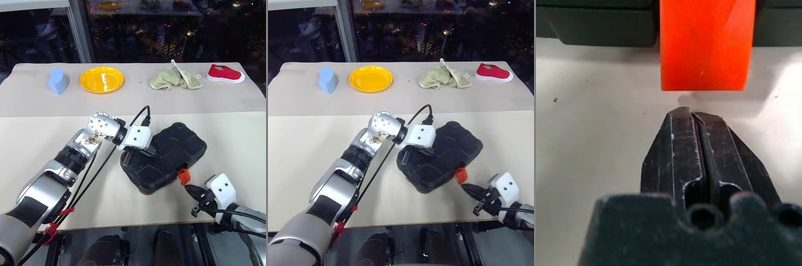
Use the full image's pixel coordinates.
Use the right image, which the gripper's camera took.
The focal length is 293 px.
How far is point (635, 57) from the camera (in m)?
0.120
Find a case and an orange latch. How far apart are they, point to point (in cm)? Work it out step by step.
Case: at (541, 9), depth ≈ 9.7 cm
Orange latch: at (707, 27), depth ≈ 8.0 cm
Difference across the image ≈ 5.5 cm
Depth difference = 9.7 - 8.0 = 1.7 cm
Distance = √(difference across the image² + depth difference²) = √(5.5² + 1.7²) = 5.8 cm
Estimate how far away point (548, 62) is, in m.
0.121
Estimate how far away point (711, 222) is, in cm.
6.1
